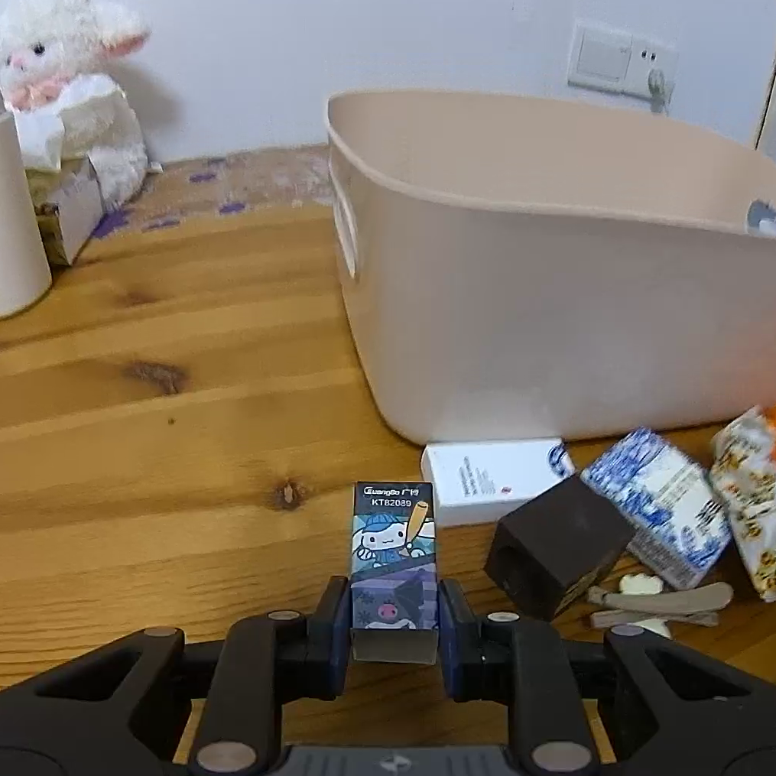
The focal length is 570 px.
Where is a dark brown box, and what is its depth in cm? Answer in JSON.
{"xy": [556, 556], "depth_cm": 17.3}
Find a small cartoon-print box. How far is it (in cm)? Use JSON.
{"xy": [395, 560], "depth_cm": 14.5}
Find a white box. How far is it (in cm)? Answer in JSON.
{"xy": [495, 479], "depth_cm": 21.7}
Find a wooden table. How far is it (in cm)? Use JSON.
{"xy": [89, 452], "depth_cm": 23.6}
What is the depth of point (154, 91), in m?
0.47
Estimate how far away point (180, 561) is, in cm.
20.1
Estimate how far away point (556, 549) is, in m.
0.17
